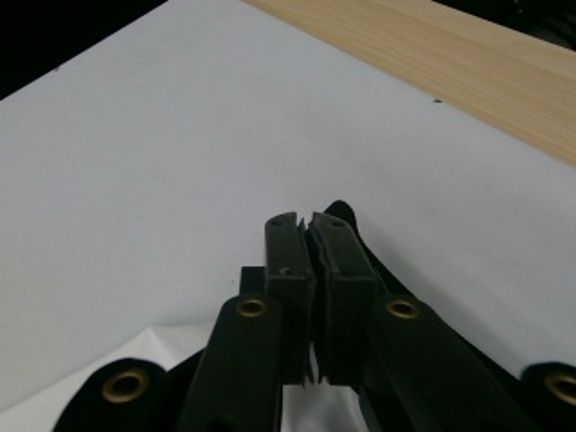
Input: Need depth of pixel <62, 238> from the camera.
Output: Approximately 0.172 m.
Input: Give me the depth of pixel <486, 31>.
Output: Approximately 0.247 m.
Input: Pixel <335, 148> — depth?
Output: Approximately 0.181 m.
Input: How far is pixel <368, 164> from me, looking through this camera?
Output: Approximately 0.174 m.
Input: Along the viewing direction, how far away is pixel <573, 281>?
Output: Approximately 0.136 m.
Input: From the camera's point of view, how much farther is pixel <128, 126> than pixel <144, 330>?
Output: Approximately 0.065 m.
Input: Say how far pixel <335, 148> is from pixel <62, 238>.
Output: Approximately 0.132 m.
